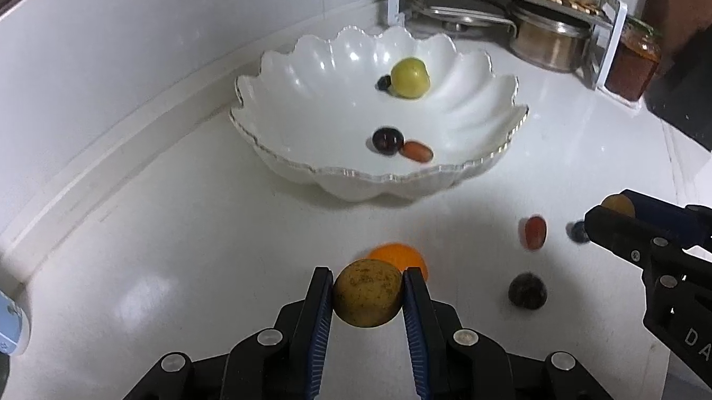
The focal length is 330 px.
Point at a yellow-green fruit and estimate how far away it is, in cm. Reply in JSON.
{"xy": [409, 76], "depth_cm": 34.9}
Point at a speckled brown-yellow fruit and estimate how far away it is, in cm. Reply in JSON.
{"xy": [368, 293], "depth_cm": 10.5}
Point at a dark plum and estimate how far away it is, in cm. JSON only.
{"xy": [387, 140], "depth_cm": 29.4}
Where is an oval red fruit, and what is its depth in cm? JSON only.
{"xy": [416, 151], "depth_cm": 29.6}
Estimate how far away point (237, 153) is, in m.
0.329
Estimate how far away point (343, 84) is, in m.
0.385
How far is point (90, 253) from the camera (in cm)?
23.7
